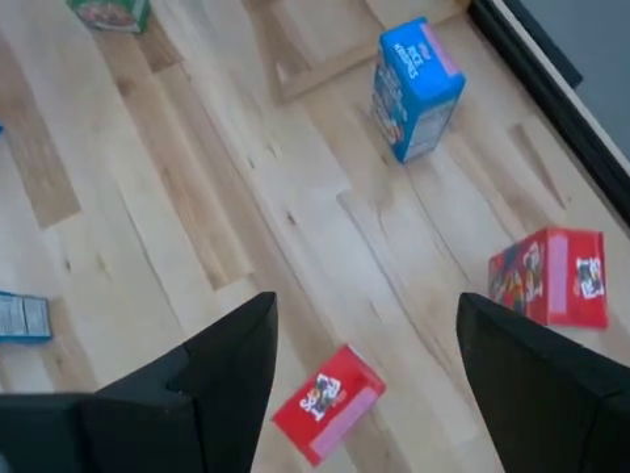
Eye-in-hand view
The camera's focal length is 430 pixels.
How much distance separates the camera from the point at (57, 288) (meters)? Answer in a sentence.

The range from the camera to the point at (57, 288) is 0.447 m.

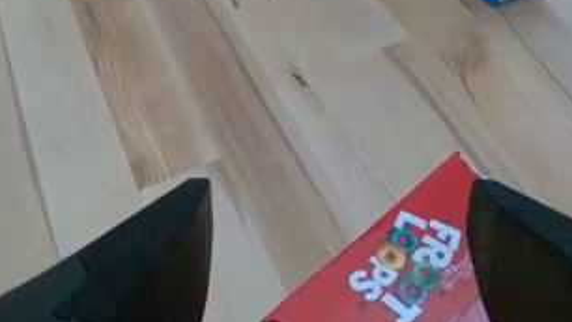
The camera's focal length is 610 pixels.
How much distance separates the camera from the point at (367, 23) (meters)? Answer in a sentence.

The range from the camera to the point at (367, 23) is 0.365 m.

